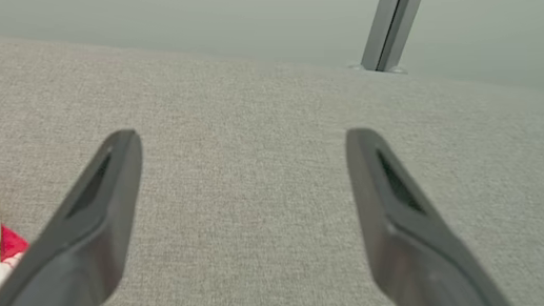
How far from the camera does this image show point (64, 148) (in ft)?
1.035

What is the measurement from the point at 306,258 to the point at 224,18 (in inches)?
20.69

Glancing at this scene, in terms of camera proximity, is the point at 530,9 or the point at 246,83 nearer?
the point at 246,83

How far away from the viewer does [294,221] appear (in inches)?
11.64

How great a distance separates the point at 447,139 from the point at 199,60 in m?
0.219

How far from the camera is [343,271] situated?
0.899ft

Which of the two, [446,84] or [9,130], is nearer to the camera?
[9,130]

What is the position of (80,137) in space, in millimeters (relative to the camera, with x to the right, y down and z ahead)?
(-121, -9, 327)

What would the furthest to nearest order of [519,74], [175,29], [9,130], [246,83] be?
[519,74]
[175,29]
[246,83]
[9,130]

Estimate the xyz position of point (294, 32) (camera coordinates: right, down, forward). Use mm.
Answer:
(33, -179, 763)

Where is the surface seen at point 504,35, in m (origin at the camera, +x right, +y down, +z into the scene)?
(0.368, -0.185, 0.818)

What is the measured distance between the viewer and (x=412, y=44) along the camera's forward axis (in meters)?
0.816

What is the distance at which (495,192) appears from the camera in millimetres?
349

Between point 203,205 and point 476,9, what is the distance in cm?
65.3

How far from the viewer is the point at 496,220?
0.326 metres

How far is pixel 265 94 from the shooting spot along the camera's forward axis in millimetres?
414

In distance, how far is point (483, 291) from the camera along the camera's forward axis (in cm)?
7.1

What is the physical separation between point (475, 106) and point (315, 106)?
0.153 metres

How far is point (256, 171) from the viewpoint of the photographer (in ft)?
1.064

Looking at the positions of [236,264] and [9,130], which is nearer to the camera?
[236,264]

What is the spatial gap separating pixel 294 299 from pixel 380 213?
182 millimetres

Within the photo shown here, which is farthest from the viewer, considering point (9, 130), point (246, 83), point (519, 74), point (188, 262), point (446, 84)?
point (519, 74)

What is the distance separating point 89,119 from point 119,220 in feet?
0.909
